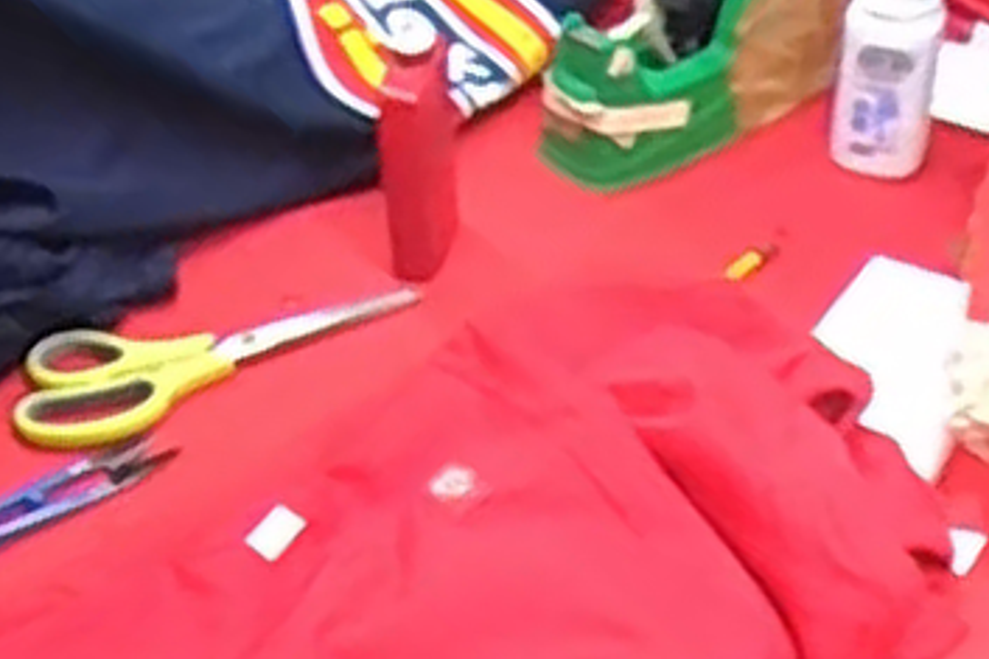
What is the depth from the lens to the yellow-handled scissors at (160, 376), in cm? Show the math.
Edge pixels: (27, 355), (417, 303)
Real size across the view ≈ 17.8 cm
Apparent size = sqrt((417 - 27)^2 + (355 - 303)^2) = 393 px
Focal length ≈ 1820 px
Distance from the camera = focal length * real size / apparent size = 1820 * 17.8 / 393 = 82.4 cm
